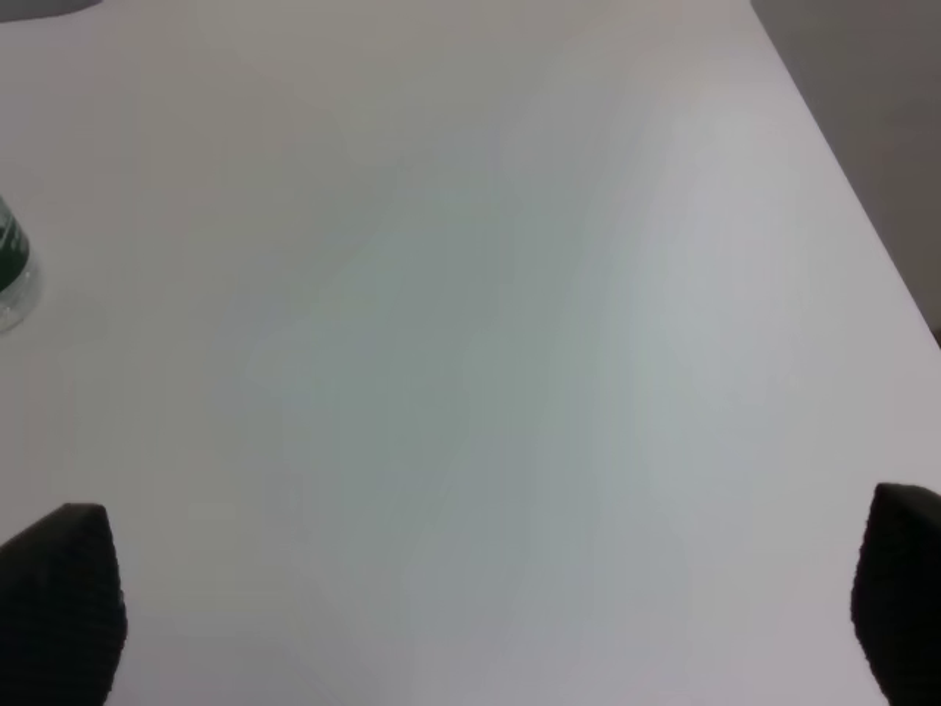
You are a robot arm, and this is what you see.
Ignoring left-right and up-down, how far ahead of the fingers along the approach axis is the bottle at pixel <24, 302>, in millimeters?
around 288 millimeters
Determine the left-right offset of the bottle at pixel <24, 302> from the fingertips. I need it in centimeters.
left: 20.5 centimeters
